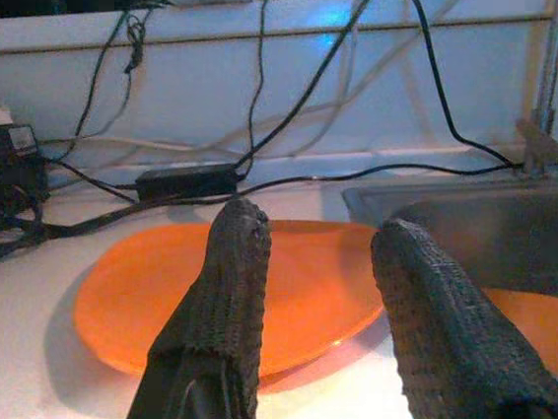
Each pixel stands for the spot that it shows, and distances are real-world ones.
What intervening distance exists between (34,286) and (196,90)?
1.028 feet

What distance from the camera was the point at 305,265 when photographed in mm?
312

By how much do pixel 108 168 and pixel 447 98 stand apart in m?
0.475

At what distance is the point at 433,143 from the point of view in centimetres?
55.4

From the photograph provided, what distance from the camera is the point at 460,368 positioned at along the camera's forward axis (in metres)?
0.059

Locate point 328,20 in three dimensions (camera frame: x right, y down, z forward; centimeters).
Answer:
(6.1, -23.2, 49.2)

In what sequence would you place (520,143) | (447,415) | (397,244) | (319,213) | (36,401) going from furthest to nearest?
(520,143), (319,213), (36,401), (397,244), (447,415)

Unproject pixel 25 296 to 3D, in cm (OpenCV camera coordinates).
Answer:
(-19.7, 6.8, 31.3)

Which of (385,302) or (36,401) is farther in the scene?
(36,401)

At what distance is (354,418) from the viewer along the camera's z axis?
179mm

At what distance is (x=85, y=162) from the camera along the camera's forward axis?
57.0 cm

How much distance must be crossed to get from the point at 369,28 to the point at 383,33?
0.061ft

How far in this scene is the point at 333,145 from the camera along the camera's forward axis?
1.842 feet

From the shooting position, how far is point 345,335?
0.692ft

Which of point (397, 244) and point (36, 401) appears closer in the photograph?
point (397, 244)

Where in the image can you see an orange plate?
(170,286)

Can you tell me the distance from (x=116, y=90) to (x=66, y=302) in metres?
0.336

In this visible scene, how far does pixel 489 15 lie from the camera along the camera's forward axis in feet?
1.603
